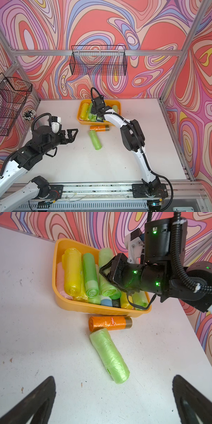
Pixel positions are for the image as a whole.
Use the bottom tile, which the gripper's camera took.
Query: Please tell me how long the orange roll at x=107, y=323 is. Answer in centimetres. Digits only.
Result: 15.0
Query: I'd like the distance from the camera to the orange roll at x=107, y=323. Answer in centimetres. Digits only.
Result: 36.7
